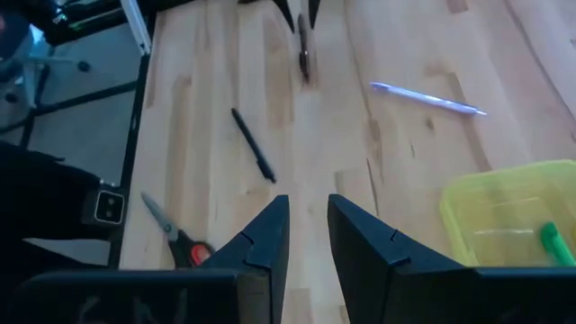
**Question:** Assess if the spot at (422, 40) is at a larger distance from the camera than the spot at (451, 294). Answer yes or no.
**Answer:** Yes

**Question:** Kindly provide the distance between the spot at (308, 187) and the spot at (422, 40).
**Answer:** I get 26.4 centimeters.

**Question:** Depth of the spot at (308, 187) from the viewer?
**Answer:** Maybe 37.9 centimeters.

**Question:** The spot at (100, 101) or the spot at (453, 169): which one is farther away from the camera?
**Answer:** the spot at (100, 101)

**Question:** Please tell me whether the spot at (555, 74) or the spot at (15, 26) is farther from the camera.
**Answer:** I think the spot at (15, 26).

